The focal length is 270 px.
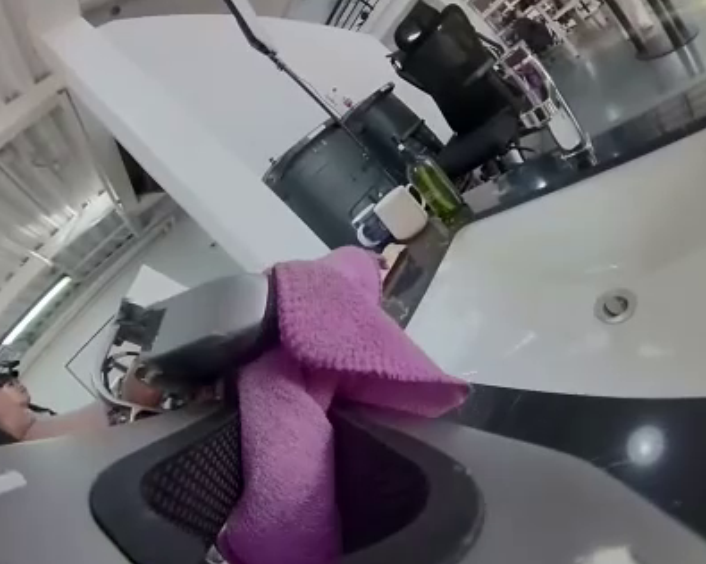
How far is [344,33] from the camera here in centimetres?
277.1

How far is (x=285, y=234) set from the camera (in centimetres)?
97.9

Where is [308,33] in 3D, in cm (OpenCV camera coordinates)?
(-35.7, -286.7, 239.5)

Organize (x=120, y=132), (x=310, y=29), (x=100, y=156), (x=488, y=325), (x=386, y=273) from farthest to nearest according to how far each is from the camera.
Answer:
1. (x=310, y=29)
2. (x=100, y=156)
3. (x=120, y=132)
4. (x=386, y=273)
5. (x=488, y=325)

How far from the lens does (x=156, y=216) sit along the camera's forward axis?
303.6cm

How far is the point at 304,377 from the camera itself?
0.307 feet

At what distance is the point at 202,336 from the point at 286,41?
3.261 meters

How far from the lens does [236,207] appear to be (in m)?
0.893

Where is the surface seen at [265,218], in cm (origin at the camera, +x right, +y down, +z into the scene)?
(-31.9, -23.7, 94.7)

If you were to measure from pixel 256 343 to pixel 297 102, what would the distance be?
221.2 centimetres

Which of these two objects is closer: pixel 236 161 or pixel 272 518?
pixel 272 518

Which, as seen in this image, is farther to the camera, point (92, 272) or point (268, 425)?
point (92, 272)

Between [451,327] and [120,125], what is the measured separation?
1.264 meters

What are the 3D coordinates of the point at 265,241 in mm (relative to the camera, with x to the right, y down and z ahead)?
(-313, -146, 934)

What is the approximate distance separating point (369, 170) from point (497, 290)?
4.121ft

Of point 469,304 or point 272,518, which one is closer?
point 272,518

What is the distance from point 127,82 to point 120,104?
12.6cm

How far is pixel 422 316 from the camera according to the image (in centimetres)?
36.9

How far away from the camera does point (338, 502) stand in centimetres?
8.7

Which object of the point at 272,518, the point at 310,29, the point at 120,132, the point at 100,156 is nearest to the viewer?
the point at 272,518

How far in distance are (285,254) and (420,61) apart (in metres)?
1.390

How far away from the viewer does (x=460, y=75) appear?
1.235 m

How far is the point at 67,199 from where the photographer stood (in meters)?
1.665
